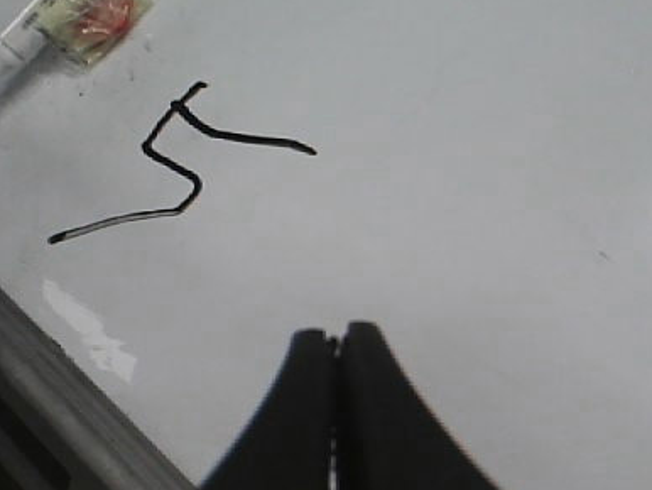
Relative to the spot at (x=146, y=423), the spot at (x=21, y=119) is further back by 6 centimeters.
As far as I can tell, the spot at (x=235, y=174) is 32 centimeters from the camera.
The spot at (x=387, y=193) has a depth from the camera of 30 centimeters.
The spot at (x=205, y=97) has a depth from the camera of 34 centimeters.
The range from the camera to the spot at (x=282, y=323) is 29 centimeters.
In camera coordinates, the spot at (x=100, y=146) has a depth of 34 centimeters.
